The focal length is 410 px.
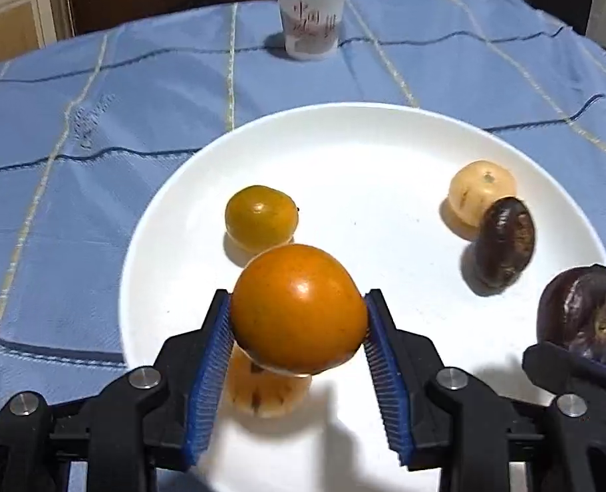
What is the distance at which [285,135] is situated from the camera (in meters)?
0.26

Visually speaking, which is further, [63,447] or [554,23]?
[554,23]

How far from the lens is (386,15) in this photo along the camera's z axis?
44.3cm

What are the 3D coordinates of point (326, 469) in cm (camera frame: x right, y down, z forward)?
(1.0, 9.6, 15.6)

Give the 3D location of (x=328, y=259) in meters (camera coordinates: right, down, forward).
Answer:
(0.007, 0.004, 0.112)

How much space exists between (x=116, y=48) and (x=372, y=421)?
1.494ft

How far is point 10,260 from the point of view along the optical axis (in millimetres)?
227

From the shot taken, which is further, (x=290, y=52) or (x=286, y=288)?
(x=290, y=52)

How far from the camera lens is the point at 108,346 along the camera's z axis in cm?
19.8

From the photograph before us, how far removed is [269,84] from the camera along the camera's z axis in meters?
0.35

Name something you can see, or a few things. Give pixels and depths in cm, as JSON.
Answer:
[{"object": "blue checked tablecloth", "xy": [37, 161], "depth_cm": 28.7}, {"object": "small orange fruit", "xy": [261, 217], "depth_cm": 20.2}, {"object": "paper cup", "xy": [311, 12], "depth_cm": 32.9}, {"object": "pale yellow fruit", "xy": [481, 188], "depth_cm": 21.5}, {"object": "pale orange fruit", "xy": [267, 391], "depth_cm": 15.1}, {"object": "dark fruit", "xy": [504, 243], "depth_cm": 19.2}]

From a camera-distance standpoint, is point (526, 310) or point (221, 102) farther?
point (221, 102)

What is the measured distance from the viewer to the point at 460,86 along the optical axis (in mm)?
352

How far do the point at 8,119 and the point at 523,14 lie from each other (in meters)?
0.68

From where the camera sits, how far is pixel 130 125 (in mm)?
311

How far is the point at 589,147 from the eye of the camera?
0.29 meters

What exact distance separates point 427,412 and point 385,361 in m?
0.02

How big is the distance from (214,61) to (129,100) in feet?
0.32
